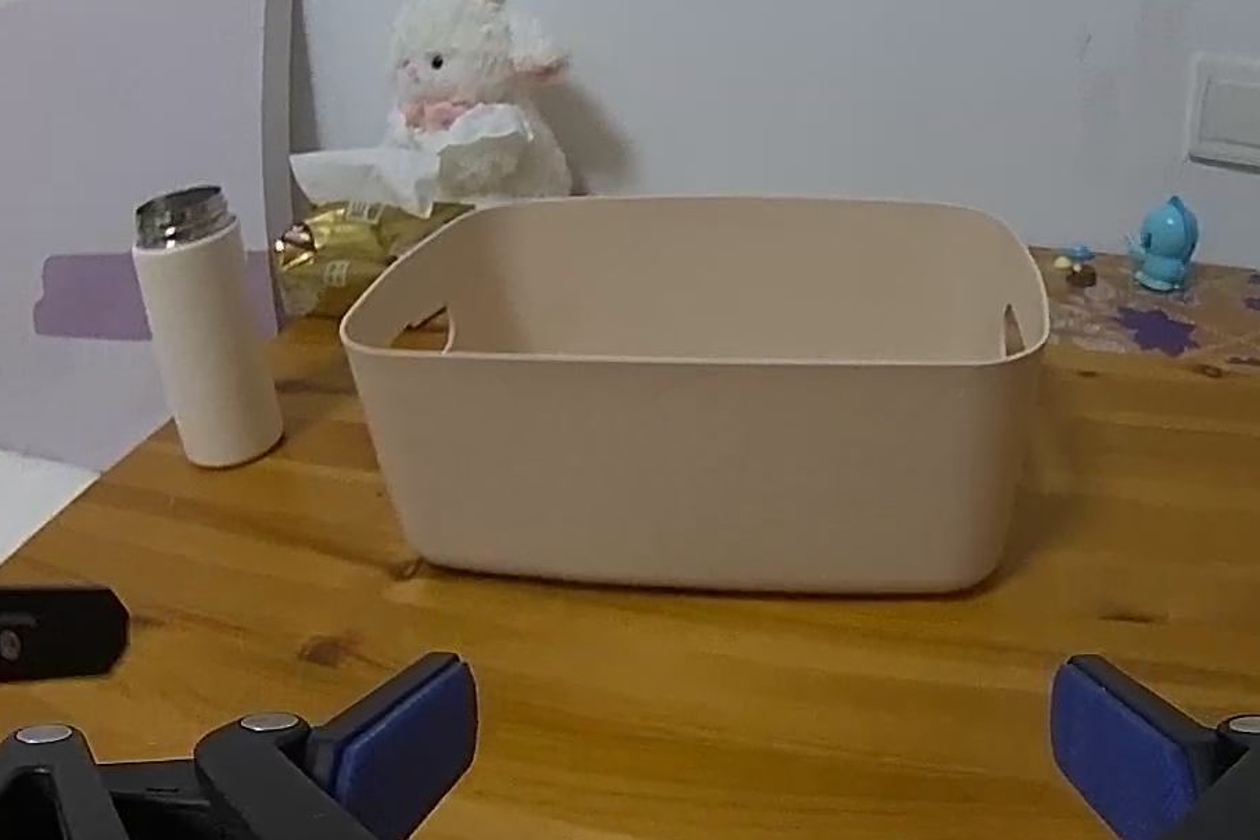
Prompt: teleop here, will the beige plastic bin fit between the pads at 20 centimetres open?
Response: Nope.

Prompt: need distance the blue figurine @ (1166, 241) to the beige plastic bin @ (688, 391)
Roughly is fine. Say it as you would aloud.
Response: Forty-nine centimetres.

Prompt: Given the beige plastic bin and the blue figurine, return the one closer to the camera.
Response: The beige plastic bin.

